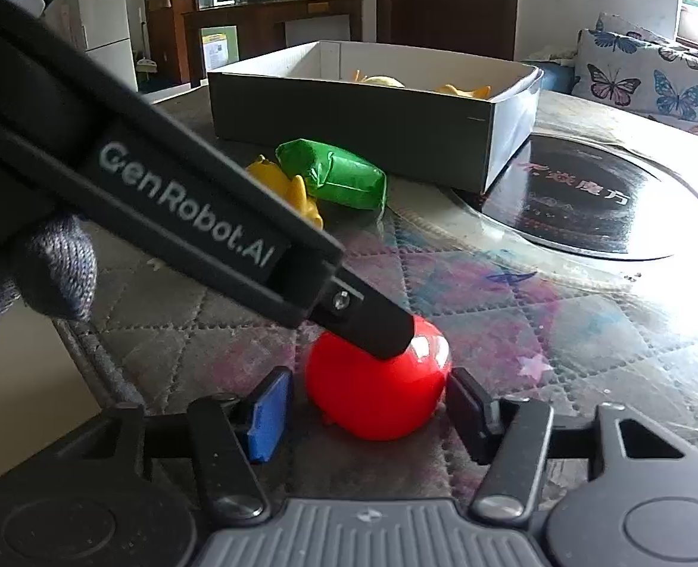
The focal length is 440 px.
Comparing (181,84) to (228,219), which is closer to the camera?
(228,219)

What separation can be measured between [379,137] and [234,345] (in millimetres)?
199

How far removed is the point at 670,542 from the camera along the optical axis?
0.038 m

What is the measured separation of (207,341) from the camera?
0.200 metres

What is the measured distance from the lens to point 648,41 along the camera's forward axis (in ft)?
4.119

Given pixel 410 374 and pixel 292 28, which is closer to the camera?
pixel 410 374

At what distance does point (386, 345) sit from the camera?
5.15 inches

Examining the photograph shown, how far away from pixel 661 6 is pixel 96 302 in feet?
7.077

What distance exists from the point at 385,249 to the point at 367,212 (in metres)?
0.044

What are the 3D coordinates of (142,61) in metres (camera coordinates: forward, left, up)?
(3.697, 2.089, 2.198)

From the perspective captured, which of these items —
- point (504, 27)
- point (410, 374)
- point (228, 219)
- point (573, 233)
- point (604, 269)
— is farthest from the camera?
point (504, 27)

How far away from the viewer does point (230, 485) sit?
6.3 centimetres

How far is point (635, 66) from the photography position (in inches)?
48.43

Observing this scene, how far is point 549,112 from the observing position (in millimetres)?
492

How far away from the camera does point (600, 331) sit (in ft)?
0.633

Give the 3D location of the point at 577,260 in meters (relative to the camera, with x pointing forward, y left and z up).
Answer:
(0.244, -0.139, 0.013)

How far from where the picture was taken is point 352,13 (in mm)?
2275

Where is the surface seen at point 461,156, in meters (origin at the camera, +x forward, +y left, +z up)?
(0.295, -0.078, 0.088)

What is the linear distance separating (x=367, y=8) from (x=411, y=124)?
2.476 meters

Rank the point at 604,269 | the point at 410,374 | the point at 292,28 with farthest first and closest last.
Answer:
the point at 292,28 > the point at 604,269 > the point at 410,374

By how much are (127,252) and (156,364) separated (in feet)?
0.359

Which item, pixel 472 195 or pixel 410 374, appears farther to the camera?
pixel 472 195

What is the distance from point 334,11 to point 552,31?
3.960 ft
